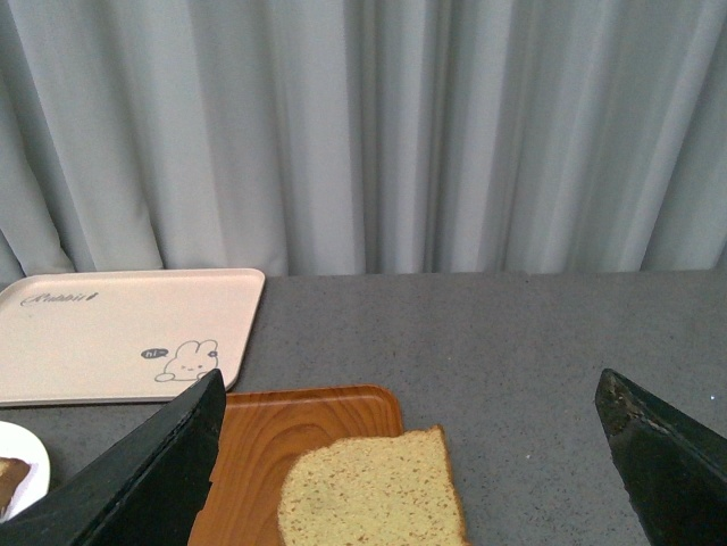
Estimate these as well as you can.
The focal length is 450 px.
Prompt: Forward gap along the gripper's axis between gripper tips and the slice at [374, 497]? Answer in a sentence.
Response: Ignoring sideways offset, the slice at [374, 497] is ahead of the fingertips along the tool axis by 14.7cm.

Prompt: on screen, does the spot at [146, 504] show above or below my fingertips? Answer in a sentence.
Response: The spot at [146, 504] appears below the fingertips in the picture.

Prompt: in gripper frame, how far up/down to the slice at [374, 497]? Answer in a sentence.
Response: In the end effector's frame, the vertical correction needed to align with the slice at [374, 497] is 26.0cm down.

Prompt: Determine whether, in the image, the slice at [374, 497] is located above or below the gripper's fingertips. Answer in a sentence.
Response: In the image, the slice at [374, 497] is below the gripper's fingertips.

